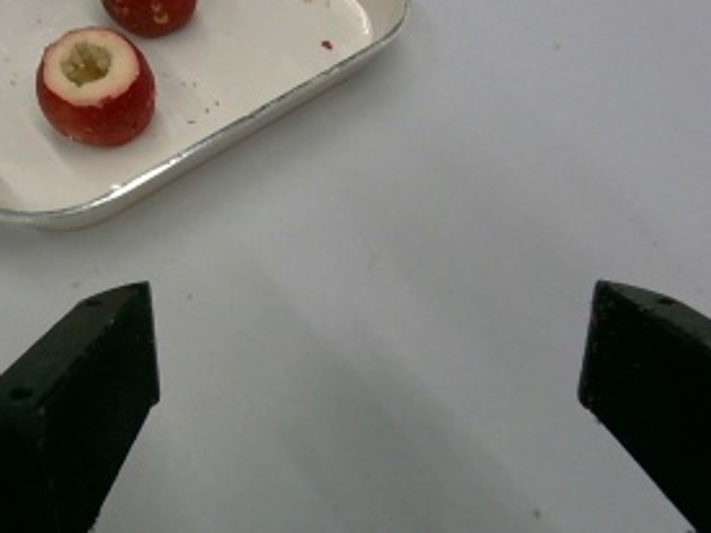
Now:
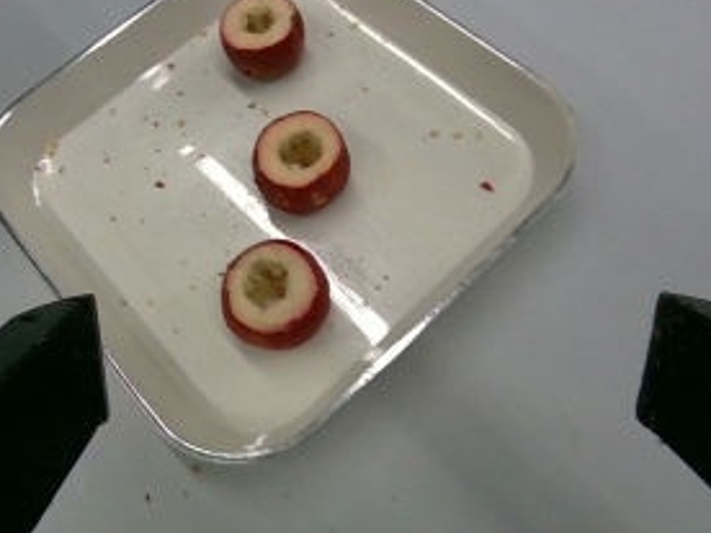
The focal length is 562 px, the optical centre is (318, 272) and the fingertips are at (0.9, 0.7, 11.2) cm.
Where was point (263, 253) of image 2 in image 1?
[88, 36]
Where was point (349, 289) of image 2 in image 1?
[177, 108]
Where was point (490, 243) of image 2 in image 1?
[318, 79]
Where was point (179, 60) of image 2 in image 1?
out of view
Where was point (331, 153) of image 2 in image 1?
out of view
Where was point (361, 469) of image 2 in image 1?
[160, 267]
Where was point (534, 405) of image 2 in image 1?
[339, 231]
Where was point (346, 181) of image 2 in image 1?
[192, 8]
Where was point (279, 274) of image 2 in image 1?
[103, 63]
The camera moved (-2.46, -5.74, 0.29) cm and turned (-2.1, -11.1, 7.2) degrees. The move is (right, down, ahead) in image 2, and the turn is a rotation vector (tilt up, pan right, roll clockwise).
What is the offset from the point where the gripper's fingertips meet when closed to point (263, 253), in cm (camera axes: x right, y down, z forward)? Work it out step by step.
Match in image 1: (88, 36)
Lens distortion: small
Without the rotation = (88, 36) rotated by (2.1, 11.1, -7.2) degrees = (178, 50)
Disparity in y = 50 - 253 = -203 px
Pixels from centre = 50 - 272 = -222 px
Depth = (focal length * move down - pixels from centre * move ahead) / disparity = (562 * (-5.74) - (-222) * 0.29) / (-203) = (-3225.88 - (-64.38)) / (-203) = -3161.5 / (-203) = 15.6 cm
Right of the camera = (x - centre x) * depth / focal length = (263 - 318) * 15.6 / 562 = -1.5 cm
Down from the camera = (y - centre y) * depth / focal length = (253 - 272) * 15.6 / 562 = -0.5 cm
Offset = (right, down, depth) - fingertips = (-1.5, -0.5, 15.6) - (0.9, 0.7, 11.2) = (-2.4, -1.2, 4.4) cm
Would the fingertips close on that exact spot? no
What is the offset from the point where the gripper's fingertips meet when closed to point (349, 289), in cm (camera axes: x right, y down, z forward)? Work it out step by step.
Match in image 1: (177, 108)
Lens distortion: small
Without the rotation = (177, 108) rotated by (2.1, 11.1, -7.2) degrees = (267, 103)
Disparity in y = 103 - 289 = -186 px
Pixels from centre = 103 - 272 = -169 px
Depth = (focal length * move down - pixels from centre * move ahead) / disparity = (562 * (-5.74) - (-169) * 0.29) / (-186) = (-3225.88 - (-49.01)) / (-186) = -3176.87 / (-186) = 17.1 cm
Right of the camera = (x - centre x) * depth / focal length = (349 - 318) * 17.1 / 562 = 0.9 cm
Down from the camera = (y - centre y) * depth / focal length = (289 - 272) * 17.1 / 562 = 0.5 cm
Offset = (right, down, depth) - fingertips = (0.9, 0.5, 17.1) - (0.9, 0.7, 11.2) = (0.0, -0.2, 5.9) cm
Would the fingertips close on that exact spot? no
